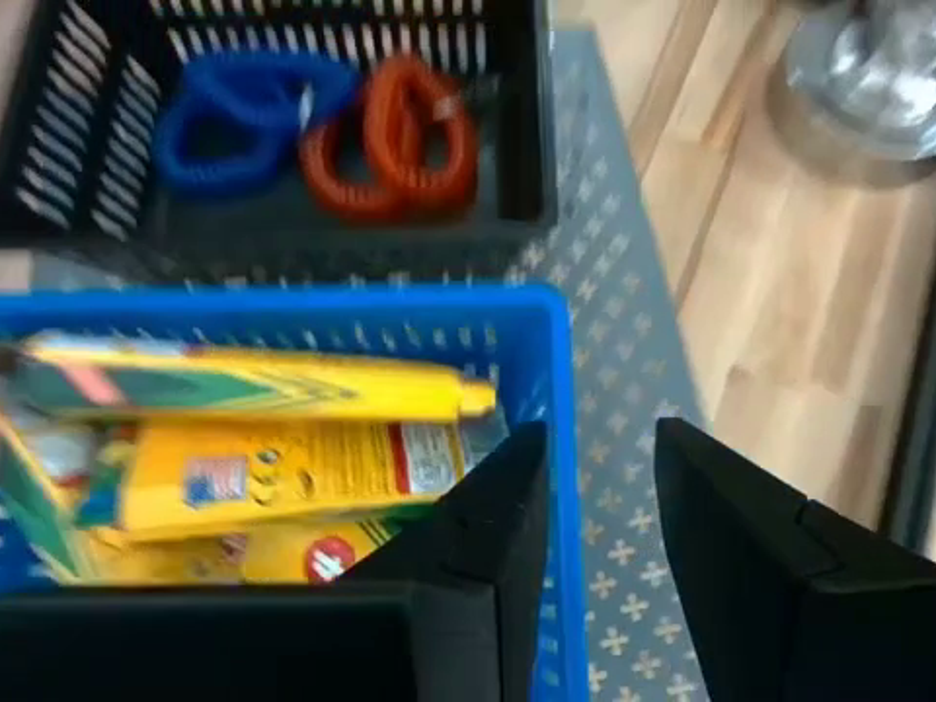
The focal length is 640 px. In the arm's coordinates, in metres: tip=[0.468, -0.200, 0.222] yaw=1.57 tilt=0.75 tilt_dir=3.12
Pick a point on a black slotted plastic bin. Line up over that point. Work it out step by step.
Black slotted plastic bin: at (75, 203)
Where the gripper would land: (581, 524)
Error right in the image: about -0.158 m
Error up in the image: about 0.090 m
Image right, in the arm's axes = (cos(yaw), sin(yaw)) = (cos(1.57), sin(1.57)) = (0.001, 1.000)
Image up, in the arm's axes = (-sin(yaw), cos(yaw)) = (-1.000, 0.001)
Move = error right * image right + error up * image up = -0.158 * (0.001, 1.000) + 0.090 * (-1.000, 0.001) = (-0.090, -0.158) m
New position = tip + move = (0.468, -0.200) + (-0.090, -0.158) = (0.378, -0.358) m
Distance to move = sqrt((-0.090)^2 + (-0.158)^2) = 0.182 m
Lined up already (within 0.02 m)? 0.182 >= 0.02, so no
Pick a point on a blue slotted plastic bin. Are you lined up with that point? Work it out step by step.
Blue slotted plastic bin: at (490, 330)
Where the gripper would land: (581, 524)
Error right in the image: about -0.027 m
Error up in the image: about 0.045 m
Image right, in the arm's axes = (cos(yaw), sin(yaw)) = (cos(1.57), sin(1.57)) = (0.001, 1.000)
Image up, in the arm's axes = (-sin(yaw), cos(yaw)) = (-1.000, 0.001)
Move = error right * image right + error up * image up = -0.027 * (0.001, 1.000) + 0.045 * (-1.000, 0.001) = (-0.045, -0.027) m
New position = tip + move = (0.468, -0.200) + (-0.045, -0.027) = (0.423, -0.227) m
Distance to move = sqrt((-0.045)^2 + (-0.027)^2) = 0.052 m
Lined up (within 0.02 m)? 0.052 >= 0.02, so no
